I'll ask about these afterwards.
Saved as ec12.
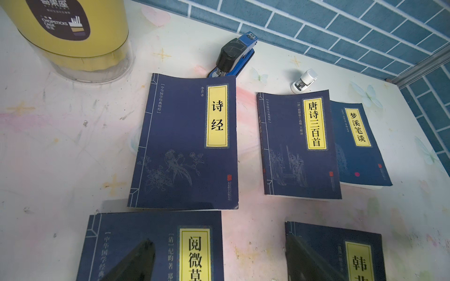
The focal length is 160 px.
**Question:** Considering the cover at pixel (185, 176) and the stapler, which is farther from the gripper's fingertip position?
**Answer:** The stapler

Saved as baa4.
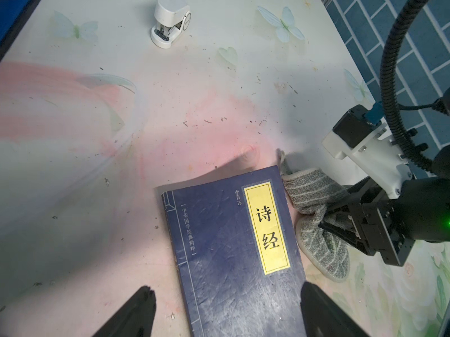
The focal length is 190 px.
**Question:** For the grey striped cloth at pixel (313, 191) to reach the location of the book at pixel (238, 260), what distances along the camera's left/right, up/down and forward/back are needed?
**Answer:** Left by 0.101 m, then down by 0.063 m, then back by 0.051 m

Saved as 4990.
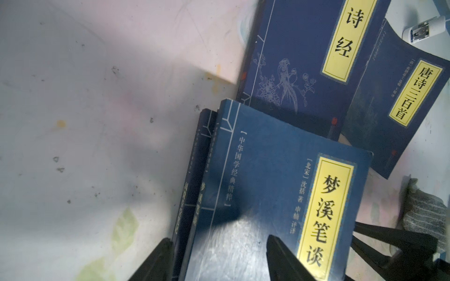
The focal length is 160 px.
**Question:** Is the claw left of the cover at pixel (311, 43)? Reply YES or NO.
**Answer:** YES

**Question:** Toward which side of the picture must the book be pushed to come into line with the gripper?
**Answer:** Left

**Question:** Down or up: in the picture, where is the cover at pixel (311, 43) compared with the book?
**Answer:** Up

